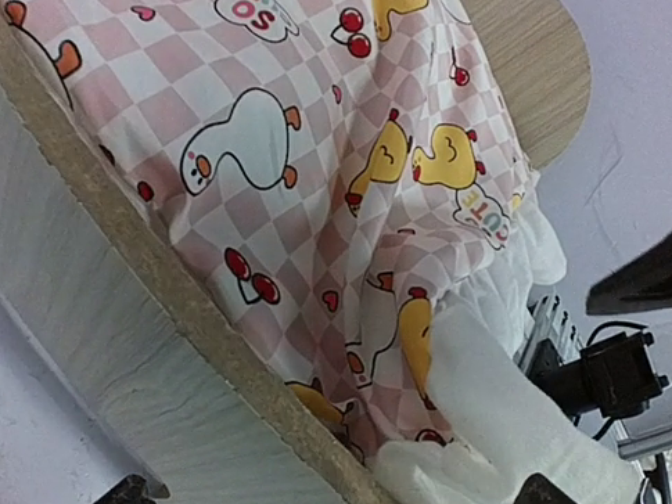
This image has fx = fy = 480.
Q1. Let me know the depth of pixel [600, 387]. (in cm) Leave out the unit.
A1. 42.2

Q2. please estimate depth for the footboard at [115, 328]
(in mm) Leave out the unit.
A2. 125

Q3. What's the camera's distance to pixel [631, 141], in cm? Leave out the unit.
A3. 51.9

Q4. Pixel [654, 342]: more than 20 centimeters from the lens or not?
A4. yes

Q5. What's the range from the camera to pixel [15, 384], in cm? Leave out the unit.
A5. 18.8

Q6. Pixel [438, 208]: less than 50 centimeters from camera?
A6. yes

